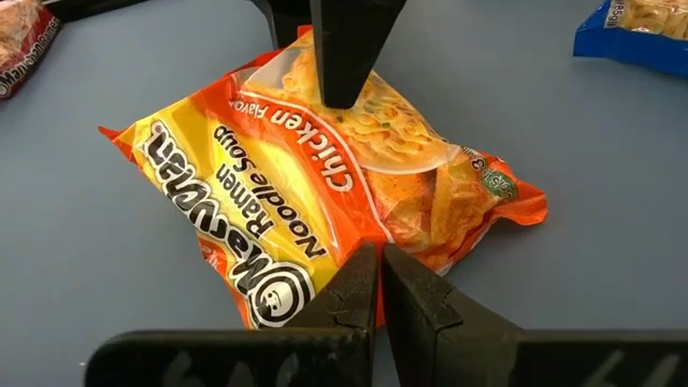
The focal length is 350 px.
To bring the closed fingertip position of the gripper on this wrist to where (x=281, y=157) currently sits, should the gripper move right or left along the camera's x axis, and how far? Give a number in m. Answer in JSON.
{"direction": "left", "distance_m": 0.032}

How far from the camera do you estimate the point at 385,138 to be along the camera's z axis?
0.385ft

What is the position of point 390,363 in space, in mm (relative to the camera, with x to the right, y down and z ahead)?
(14, 53, 110)

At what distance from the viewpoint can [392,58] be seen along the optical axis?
187 millimetres

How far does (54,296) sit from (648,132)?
0.842 feet

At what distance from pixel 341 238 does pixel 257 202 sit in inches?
1.21

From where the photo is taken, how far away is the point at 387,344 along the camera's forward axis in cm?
11.3

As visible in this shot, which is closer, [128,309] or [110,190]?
[128,309]

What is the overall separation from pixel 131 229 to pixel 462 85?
17.2cm

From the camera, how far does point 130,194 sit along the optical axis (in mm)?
177

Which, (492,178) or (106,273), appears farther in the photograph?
(106,273)

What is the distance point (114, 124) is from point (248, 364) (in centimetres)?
22.8

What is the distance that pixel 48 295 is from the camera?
0.507ft

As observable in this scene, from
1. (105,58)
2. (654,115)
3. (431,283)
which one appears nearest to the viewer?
(431,283)

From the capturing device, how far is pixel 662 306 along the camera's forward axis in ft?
0.337

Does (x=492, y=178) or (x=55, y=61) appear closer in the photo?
(x=492, y=178)

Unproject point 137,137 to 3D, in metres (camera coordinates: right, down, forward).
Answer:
(-0.077, -0.022, 0.126)

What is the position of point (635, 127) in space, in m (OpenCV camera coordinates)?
(0.113, -0.027, 0.135)

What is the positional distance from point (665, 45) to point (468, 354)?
6.71 inches

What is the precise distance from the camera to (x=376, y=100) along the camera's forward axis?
0.413 ft

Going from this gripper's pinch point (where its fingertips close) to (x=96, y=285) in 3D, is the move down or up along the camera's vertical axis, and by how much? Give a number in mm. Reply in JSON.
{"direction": "down", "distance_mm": 20}

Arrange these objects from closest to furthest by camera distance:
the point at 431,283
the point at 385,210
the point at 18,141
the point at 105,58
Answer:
the point at 431,283 → the point at 385,210 → the point at 18,141 → the point at 105,58

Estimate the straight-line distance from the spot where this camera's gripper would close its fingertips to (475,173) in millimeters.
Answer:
42

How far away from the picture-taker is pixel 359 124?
4.69 inches

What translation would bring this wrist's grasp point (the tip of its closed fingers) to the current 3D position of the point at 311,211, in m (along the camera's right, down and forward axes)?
(-0.021, -0.014, 0.000)

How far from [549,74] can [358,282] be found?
14.2 centimetres

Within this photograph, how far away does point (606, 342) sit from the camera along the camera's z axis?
1.37 inches
